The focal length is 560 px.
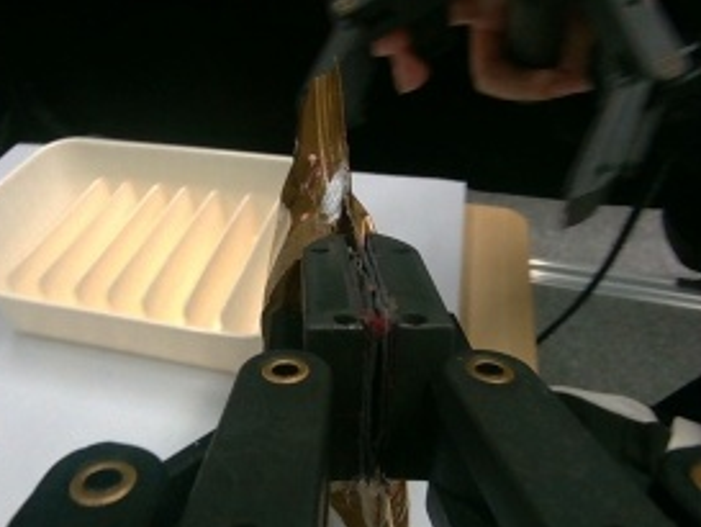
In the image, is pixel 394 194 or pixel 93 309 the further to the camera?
pixel 394 194

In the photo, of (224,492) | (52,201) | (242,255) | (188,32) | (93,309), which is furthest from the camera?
(188,32)

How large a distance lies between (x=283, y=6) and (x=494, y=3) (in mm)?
757

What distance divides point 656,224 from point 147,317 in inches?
62.56

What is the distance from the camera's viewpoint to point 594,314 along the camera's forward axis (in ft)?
4.542

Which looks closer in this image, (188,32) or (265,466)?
(265,466)

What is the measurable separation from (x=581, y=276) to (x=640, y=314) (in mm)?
158

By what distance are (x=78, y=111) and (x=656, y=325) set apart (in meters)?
1.433

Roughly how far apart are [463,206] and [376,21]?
1.129 feet

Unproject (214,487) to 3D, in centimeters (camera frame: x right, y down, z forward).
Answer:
(-1.3, 2.1, 5.2)

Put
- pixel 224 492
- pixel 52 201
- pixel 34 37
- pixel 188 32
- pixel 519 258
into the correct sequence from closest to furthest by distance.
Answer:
pixel 224 492
pixel 52 201
pixel 519 258
pixel 188 32
pixel 34 37

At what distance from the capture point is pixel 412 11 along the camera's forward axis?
197mm

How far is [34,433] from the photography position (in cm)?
33.5

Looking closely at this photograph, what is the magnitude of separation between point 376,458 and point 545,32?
0.641 ft

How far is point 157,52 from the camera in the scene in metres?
1.045

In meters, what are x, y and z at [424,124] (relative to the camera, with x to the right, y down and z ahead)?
(0.099, -0.187, 0.764)

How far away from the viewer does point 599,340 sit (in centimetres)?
132.6

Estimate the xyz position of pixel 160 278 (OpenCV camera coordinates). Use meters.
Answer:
(-0.125, 0.010, 0.357)

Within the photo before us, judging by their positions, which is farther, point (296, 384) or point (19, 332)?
point (19, 332)

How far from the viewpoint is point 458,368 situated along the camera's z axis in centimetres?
7.4

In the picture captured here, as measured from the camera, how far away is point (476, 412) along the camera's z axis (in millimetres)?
66

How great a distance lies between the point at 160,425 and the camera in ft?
1.127

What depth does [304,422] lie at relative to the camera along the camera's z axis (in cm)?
6.2
